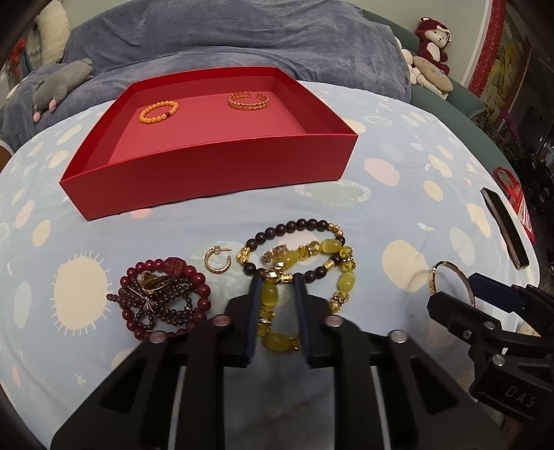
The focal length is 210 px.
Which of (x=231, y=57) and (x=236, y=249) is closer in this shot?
(x=236, y=249)

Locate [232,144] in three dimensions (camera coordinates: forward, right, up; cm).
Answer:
(12.8, -2.9, 5.1)

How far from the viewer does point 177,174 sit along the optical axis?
0.133 meters

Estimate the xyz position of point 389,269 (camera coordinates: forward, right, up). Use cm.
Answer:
(14.2, 8.4, -3.3)

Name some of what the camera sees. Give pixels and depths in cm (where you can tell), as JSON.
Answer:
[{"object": "orange bead bracelet", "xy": [158, 111]}, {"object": "red box", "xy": [208, 166], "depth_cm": 13.7}, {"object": "gold hoop earring", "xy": [216, 261]}, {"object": "dark bead bracelet", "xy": [298, 225]}, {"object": "gold cuff", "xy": [248, 100], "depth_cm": 28.1}, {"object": "yellow bead bracelet", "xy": [346, 280]}]

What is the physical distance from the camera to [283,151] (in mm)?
146

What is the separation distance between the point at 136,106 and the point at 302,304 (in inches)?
14.26

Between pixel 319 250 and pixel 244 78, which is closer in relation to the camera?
pixel 319 250

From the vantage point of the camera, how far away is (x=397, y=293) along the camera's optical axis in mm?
131

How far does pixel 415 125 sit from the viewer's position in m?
0.345

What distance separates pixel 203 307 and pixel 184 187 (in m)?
0.088

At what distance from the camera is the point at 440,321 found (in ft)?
0.296

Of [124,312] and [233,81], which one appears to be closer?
[124,312]

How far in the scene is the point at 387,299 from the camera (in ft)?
0.419

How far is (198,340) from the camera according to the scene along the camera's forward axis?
6.4 centimetres

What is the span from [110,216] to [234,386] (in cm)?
15.8

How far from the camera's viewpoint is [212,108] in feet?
0.847

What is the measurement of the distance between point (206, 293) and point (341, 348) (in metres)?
0.076
